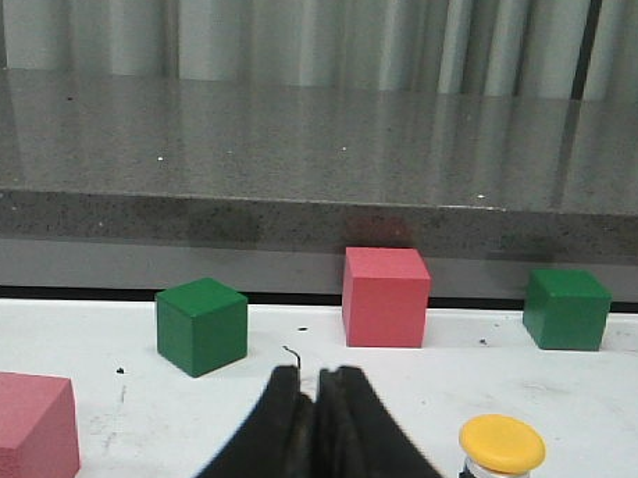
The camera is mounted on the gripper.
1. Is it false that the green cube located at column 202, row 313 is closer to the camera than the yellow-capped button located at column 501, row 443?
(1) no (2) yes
2
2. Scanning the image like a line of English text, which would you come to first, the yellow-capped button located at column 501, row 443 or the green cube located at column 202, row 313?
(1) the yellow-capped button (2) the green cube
2
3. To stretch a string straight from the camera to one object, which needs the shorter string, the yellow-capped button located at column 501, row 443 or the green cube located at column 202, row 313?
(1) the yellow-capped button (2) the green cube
1
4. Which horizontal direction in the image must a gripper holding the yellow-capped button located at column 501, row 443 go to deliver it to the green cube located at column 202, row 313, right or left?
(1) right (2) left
2
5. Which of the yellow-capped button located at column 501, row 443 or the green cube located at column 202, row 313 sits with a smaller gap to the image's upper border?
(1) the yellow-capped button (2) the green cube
2
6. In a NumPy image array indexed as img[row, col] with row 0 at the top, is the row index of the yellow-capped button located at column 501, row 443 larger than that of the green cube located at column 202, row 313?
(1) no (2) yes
2
